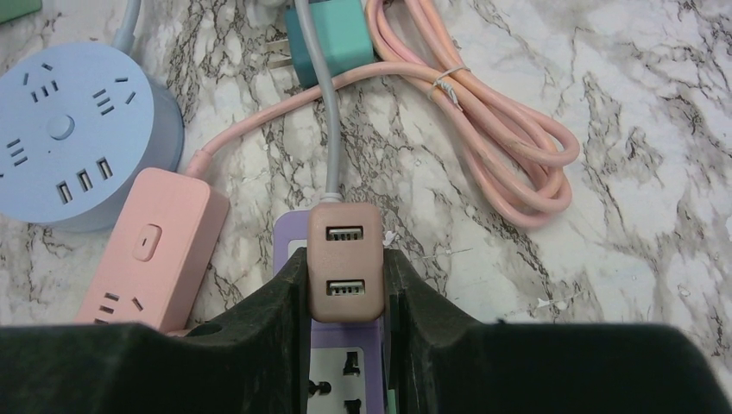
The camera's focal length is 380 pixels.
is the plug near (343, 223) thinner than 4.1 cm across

yes

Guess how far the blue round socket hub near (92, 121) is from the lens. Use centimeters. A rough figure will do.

Looks like 20 cm.

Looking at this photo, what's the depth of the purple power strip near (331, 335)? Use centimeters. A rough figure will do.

Close to 17 cm.

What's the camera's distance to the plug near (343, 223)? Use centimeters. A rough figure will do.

13 cm, roughly.

